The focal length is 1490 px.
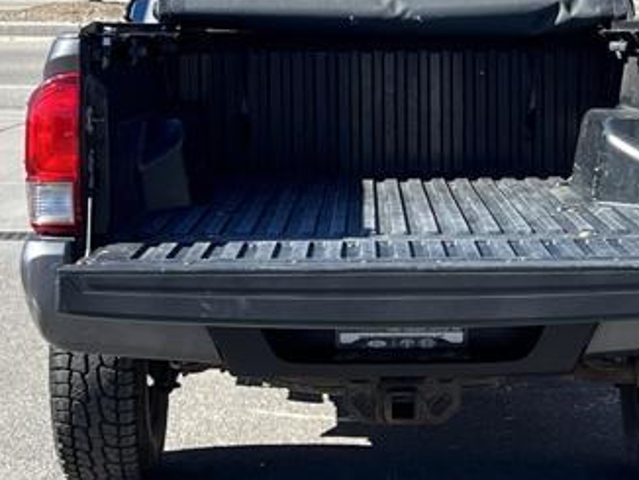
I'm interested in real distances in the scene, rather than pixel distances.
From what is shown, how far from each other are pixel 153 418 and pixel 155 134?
96cm

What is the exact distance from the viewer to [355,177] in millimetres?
5762

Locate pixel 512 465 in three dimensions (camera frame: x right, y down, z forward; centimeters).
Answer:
(68, 80, 527)

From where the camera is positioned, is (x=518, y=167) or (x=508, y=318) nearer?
(x=508, y=318)

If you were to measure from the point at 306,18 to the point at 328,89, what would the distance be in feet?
1.96

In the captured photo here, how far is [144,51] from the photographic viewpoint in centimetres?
481

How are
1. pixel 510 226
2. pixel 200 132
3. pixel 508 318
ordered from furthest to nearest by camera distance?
pixel 200 132 > pixel 510 226 > pixel 508 318

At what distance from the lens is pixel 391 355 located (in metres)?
4.09

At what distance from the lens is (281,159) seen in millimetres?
5720

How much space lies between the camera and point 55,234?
13.6ft

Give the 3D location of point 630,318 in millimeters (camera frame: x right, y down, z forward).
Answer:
(827, 209, 3928)

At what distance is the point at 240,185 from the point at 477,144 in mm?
941

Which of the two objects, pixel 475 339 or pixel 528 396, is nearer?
pixel 475 339

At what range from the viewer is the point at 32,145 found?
4.13m

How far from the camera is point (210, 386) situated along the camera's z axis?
20.6 ft

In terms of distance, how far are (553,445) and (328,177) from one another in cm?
132

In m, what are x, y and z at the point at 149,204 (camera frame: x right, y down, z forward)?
(-0.54, -0.11, 4.79)

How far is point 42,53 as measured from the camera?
20.4 meters

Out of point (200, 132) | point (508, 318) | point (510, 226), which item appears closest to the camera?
point (508, 318)

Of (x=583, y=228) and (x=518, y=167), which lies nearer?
(x=583, y=228)

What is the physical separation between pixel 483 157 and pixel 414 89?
0.38 meters

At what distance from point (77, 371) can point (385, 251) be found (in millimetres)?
1070

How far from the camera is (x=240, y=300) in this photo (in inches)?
155
